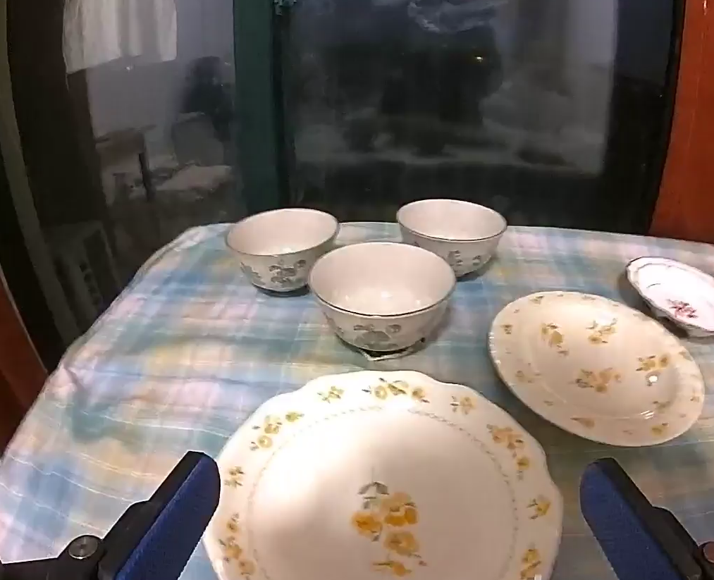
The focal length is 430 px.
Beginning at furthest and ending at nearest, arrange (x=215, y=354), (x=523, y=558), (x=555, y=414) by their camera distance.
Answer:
1. (x=215, y=354)
2. (x=555, y=414)
3. (x=523, y=558)

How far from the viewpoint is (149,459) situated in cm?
28.5

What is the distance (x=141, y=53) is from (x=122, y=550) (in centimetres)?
98.6

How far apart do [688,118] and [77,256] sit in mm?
1550

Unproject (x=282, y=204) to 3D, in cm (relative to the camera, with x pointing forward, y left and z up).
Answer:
(78.0, 13.7, 15.7)

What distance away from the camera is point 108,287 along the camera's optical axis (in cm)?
126.1

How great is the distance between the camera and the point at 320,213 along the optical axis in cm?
49.7

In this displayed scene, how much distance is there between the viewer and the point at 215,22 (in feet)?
2.296

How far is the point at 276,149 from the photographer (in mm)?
718

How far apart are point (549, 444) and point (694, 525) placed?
0.447 feet

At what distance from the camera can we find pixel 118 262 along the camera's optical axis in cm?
115.3

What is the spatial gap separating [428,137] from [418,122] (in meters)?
0.034

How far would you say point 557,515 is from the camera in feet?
0.661

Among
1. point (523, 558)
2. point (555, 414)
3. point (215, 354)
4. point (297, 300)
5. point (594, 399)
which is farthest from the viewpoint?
point (297, 300)

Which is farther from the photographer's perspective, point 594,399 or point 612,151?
point 612,151

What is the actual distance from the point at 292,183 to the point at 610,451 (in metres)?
0.701

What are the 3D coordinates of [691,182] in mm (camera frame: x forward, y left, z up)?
(547, -546, 197)

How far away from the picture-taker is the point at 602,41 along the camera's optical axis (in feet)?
1.924

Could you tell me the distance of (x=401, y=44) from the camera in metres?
0.653

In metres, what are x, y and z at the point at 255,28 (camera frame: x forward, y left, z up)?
(0.598, 0.172, 0.425)

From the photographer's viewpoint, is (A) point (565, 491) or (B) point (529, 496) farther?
(A) point (565, 491)

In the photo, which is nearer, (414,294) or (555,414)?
(555,414)

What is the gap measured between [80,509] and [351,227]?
0.495 meters
